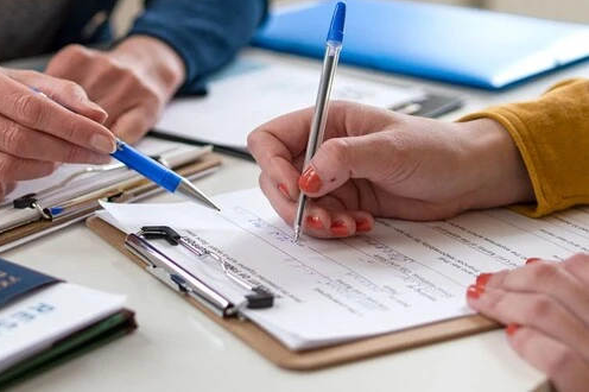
**Question:** What distance is there between the blue pen at (323, 101) and the document with text at (356, 264)? In m, please.
**Answer:** 0.097

**Question:** Need the closer of the point at (283, 134) and the clipboard at (325, 352) to the camera.
**Answer:** clipboard at (325, 352)

**Question:** Estimate the camera's range to the blue pen at (323, 101). In m, please.
**Answer:** 0.892

**Question:** Does the point at (542, 213) fall at a range of less than 0.4 metres from the camera? (Y/N)
**Answer:** N

**Question:** In this picture, how far from the camera is the metal clipboard clip at (191, 279)? In m, please.
**Answer:** 0.836

**Question:** Where along the depth axis is the document with text at (356, 264), counting from the camera? In m, please.
**Answer:** 0.860

